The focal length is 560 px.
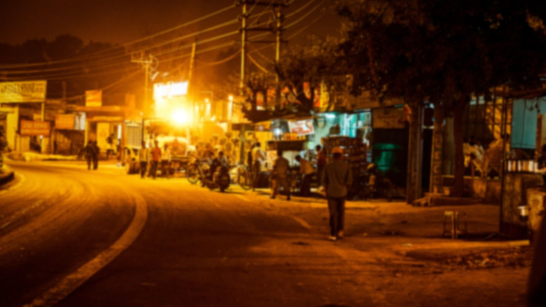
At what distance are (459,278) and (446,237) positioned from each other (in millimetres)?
4273

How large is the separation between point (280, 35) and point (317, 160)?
12.9 m

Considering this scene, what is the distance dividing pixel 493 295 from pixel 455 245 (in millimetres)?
3673

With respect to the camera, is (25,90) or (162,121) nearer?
(162,121)

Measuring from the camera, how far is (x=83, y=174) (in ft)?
102

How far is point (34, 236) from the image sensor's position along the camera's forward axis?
10.2m

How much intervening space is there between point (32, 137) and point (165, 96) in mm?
16883

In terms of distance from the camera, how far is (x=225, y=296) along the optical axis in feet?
21.1

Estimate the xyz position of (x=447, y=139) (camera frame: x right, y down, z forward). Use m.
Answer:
(6.48, -0.52, 20.92)

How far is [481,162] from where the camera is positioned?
61.6 feet

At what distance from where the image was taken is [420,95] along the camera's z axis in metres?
16.1

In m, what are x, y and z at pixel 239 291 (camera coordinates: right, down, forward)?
(-0.40, 1.64, 6.71)

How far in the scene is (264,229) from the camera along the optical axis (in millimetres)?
12453

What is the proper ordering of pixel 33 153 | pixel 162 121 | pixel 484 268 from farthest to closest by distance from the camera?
pixel 33 153 → pixel 162 121 → pixel 484 268

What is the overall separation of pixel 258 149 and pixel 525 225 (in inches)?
600

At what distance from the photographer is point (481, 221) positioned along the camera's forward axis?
1367cm

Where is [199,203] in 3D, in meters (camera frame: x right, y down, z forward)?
(-2.33, 1.57, 17.77)

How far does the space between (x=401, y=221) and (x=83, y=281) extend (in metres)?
9.55

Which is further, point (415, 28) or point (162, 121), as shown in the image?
point (162, 121)

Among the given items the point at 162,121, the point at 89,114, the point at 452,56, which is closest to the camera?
the point at 452,56

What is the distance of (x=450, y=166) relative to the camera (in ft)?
68.5

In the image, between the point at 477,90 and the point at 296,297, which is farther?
the point at 477,90

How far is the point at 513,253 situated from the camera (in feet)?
30.4
